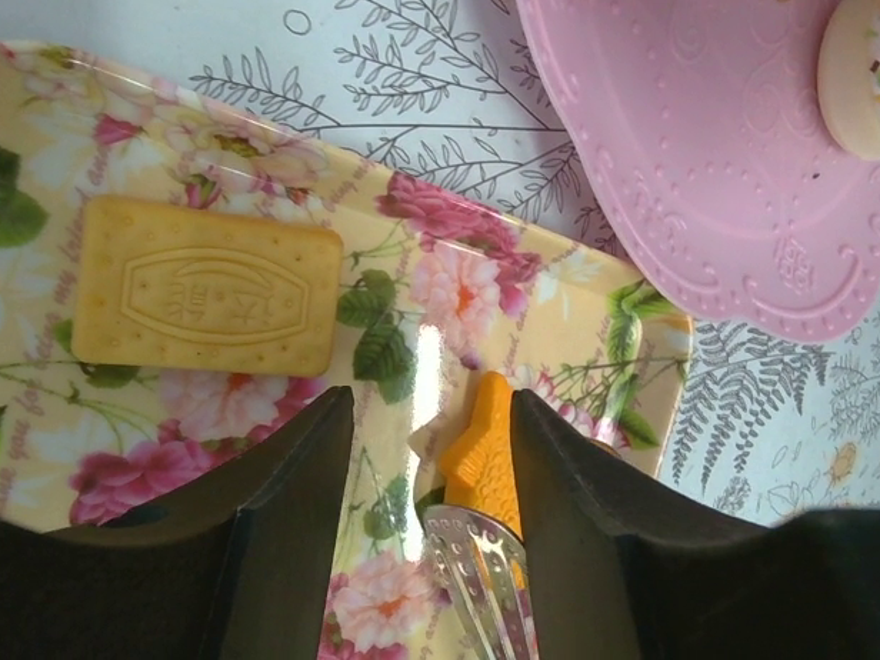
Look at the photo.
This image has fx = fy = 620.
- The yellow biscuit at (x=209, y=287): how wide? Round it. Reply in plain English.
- Around 3 centimeters across.
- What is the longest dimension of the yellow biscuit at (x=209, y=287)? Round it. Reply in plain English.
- Roughly 5 centimeters at its longest.
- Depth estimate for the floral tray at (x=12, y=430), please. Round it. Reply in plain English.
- That's 13 centimeters.
